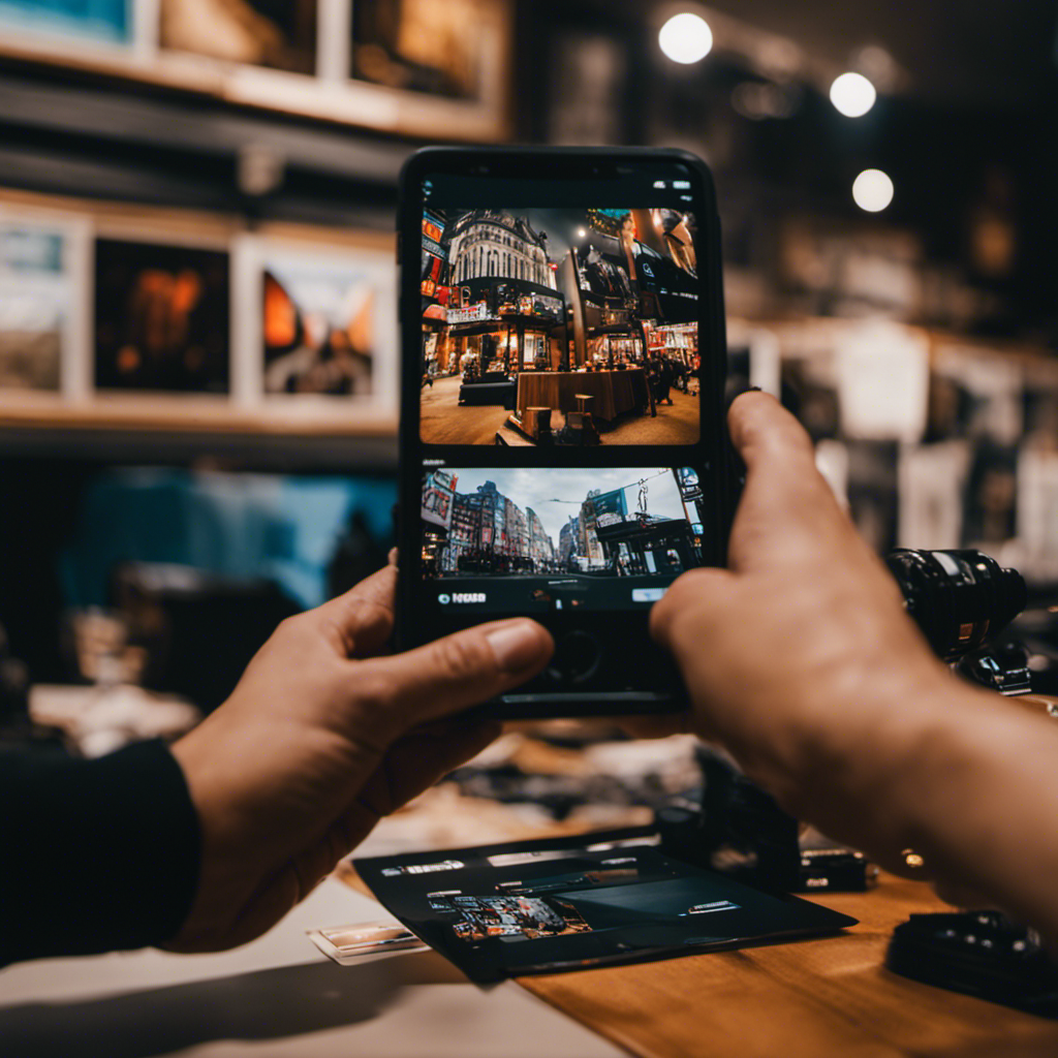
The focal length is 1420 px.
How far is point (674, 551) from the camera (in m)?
0.384
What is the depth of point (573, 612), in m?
0.381
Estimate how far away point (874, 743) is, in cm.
29.1
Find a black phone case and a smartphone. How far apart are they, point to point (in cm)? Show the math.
Black phone case: at (411, 469), depth ≈ 38.2 cm
Smartphone: at (562, 405), depth ≈ 38.2 cm
Gap across the image ≈ 4.4 cm
Depth gap = 38.2 − 38.2 = 0.0 cm
Straight-line distance = √(gap across the image² + depth gap²) = √(4.4² + 0.0²) = 4.4 cm
